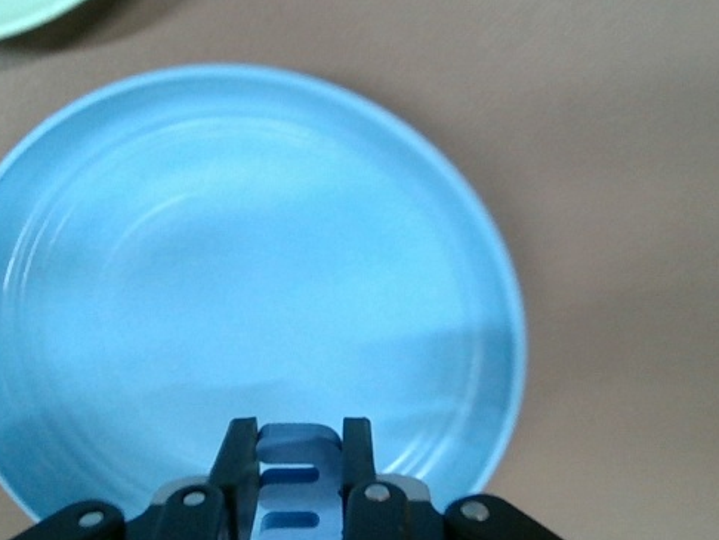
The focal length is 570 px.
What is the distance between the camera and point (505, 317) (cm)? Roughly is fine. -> 19 cm from the camera.
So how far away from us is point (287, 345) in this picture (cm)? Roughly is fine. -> Looks like 21 cm.
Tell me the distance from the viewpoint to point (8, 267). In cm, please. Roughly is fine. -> The camera is 19 cm from point (8, 267).
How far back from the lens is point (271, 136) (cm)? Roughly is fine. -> 19 cm, roughly.
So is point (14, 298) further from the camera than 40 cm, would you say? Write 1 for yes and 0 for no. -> 0
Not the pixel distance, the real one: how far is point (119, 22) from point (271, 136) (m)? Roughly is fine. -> About 0.07 m.
